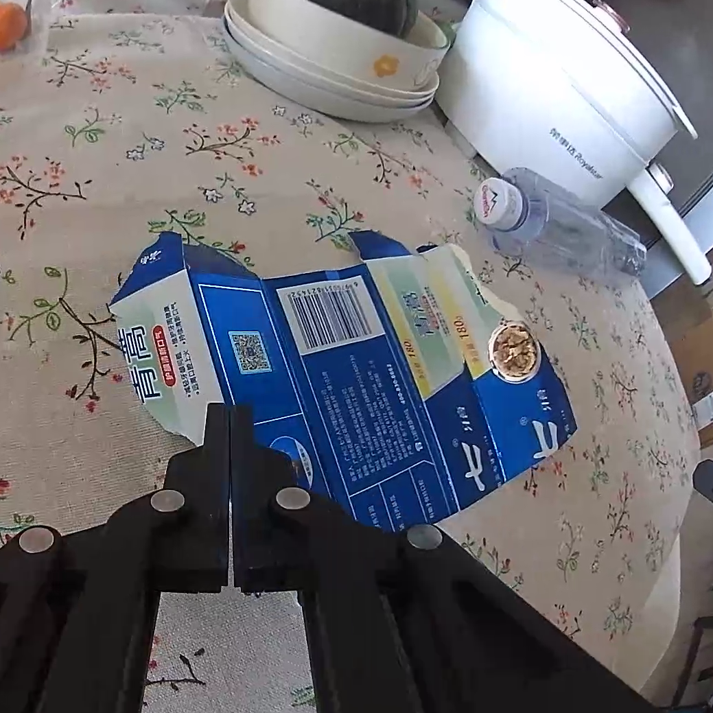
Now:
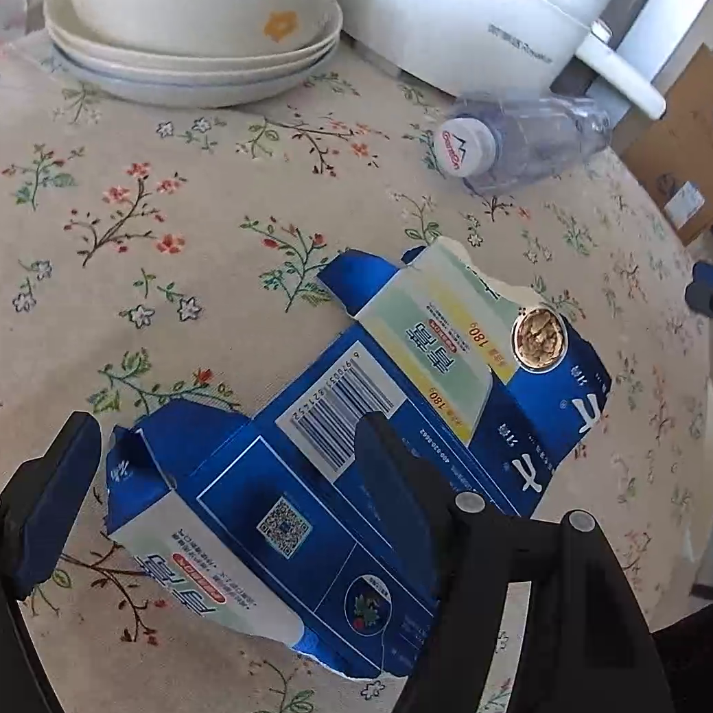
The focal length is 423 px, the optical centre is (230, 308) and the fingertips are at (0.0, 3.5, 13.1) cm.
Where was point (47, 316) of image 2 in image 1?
[146, 168]
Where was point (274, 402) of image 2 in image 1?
[281, 278]
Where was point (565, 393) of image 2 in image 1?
[527, 411]
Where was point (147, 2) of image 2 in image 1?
[300, 14]
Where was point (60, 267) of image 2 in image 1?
[170, 149]
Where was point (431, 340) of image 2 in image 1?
[420, 309]
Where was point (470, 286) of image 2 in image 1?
[465, 286]
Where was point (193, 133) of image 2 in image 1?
[297, 121]
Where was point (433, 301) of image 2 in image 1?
[431, 286]
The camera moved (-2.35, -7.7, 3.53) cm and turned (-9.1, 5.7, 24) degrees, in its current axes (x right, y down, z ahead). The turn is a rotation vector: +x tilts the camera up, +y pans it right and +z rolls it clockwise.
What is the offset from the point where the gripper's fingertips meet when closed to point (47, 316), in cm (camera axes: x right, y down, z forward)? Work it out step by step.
Match in image 1: (146, 168)
Lens distortion: small
Without the rotation = (146, 168) rotated by (9.1, -5.7, -24) degrees = (26, 146)
Shift in y = 146 - 316 = -170 px
Pixels from centre = 146 - 308 = -162 px
Depth = (focal length * move down - pixels from centre * move ahead) / shift = (423 * (-7.7) - (-162) * 3.53) / (-170) = (-3257.1 - (-571.86)) / (-170) = -2685.24 / (-170) = 15.8 cm
Right of the camera ~ -7.4 cm
Down from the camera ~ 0.3 cm
Offset = (right, down, depth) - fingertips = (-7.4, 0.3, 15.8) - (0.0, 3.5, 13.1) = (-7.4, -3.2, 2.7) cm
Between the fingers? no
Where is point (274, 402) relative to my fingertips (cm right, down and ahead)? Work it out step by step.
Match in image 1: (281, 278)
Lens distortion: small
Without the rotation = (281, 278) rotated by (9.1, -5.7, -24) degrees = (210, 201)
Shift in y = 201 - 402 = -201 px
Pixels from centre = 201 - 308 = -107 px
Depth = (focal length * move down - pixels from centre * move ahead) / shift = (423 * (-7.7) - (-107) * 3.53) / (-201) = (-3257.1 - (-377.71)) / (-201) = -2879.39 / (-201) = 14.3 cm
Right of the camera = (x - centre x) * depth / focal length = (274 - 230) * 14.3 / 423 = 1.5 cm
Down from the camera = (y - centre y) * depth / focal length = (402 - 308) * 14.3 / 423 = 3.2 cm
Offset = (right, down, depth) - fingertips = (1.5, 3.2, 14.3) - (0.0, 3.5, 13.1) = (1.5, -0.3, 1.2) cm
Between the fingers? maybe
